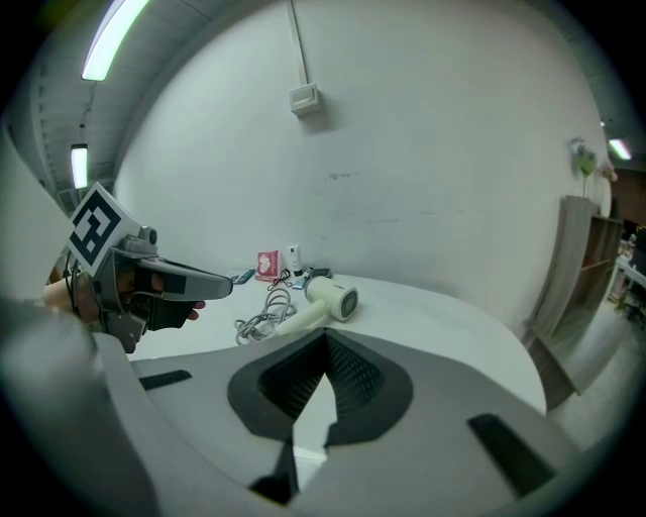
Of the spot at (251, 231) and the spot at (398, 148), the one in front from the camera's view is the spot at (398, 148).
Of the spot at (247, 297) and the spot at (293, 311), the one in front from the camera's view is the spot at (293, 311).
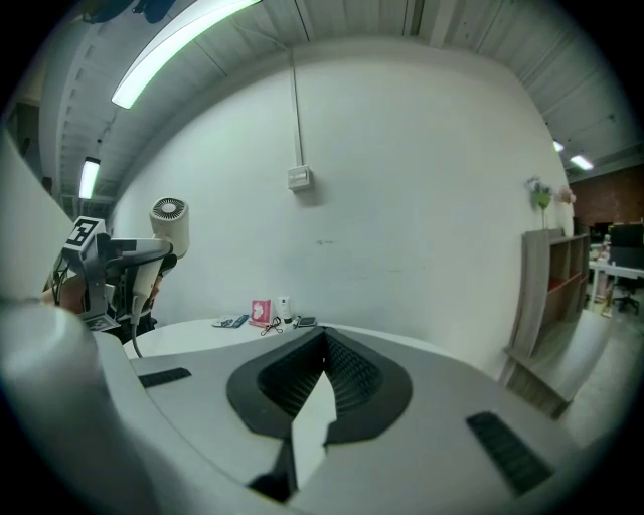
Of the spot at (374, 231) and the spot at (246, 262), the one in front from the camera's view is the spot at (374, 231).
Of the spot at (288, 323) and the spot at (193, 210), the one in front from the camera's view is the spot at (288, 323).
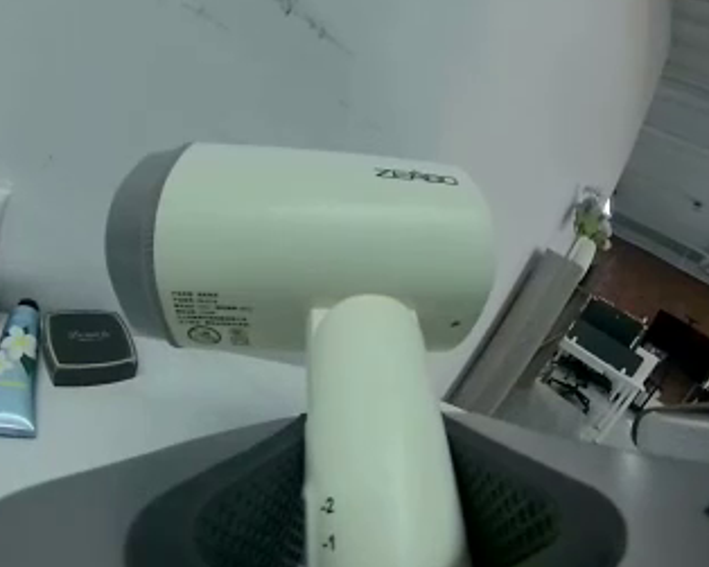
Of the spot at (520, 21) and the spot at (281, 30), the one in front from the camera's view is the spot at (281, 30).
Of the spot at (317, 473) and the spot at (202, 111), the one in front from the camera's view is the spot at (317, 473).
